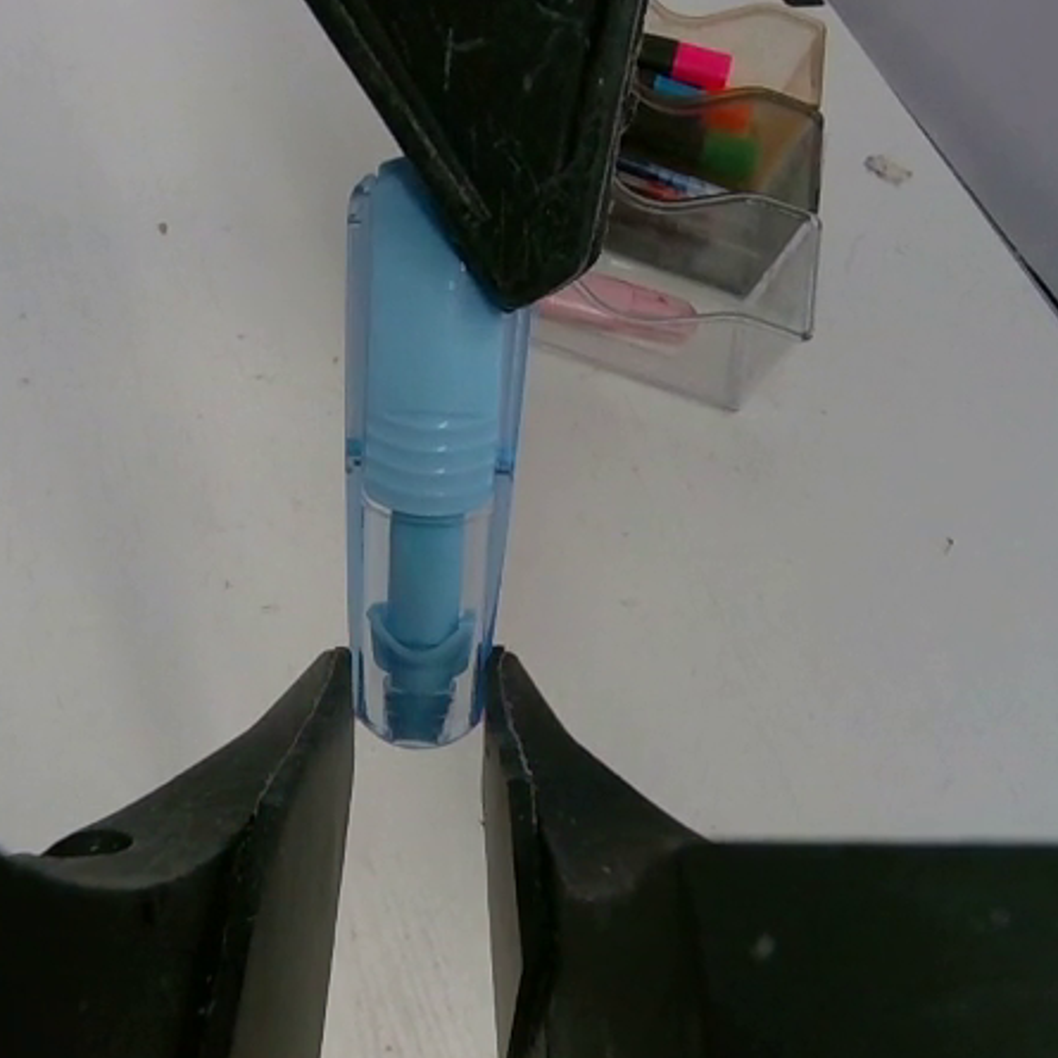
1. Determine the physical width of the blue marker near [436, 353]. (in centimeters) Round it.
I'd say 2 centimeters.
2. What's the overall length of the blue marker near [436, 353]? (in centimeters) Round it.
Approximately 8 centimeters.
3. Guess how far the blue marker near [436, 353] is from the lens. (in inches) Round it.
Roughly 5 inches.
